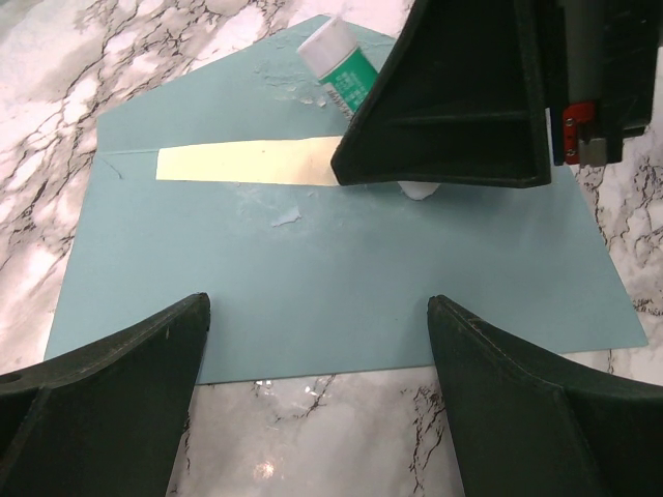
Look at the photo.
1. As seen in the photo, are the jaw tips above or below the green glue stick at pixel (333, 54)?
Below.
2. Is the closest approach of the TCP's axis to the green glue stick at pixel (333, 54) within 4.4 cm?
No.
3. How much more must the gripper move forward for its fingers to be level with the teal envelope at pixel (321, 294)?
0.3 in.
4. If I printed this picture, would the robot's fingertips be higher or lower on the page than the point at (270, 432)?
Higher.
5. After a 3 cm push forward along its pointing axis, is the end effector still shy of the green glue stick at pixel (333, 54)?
Yes.
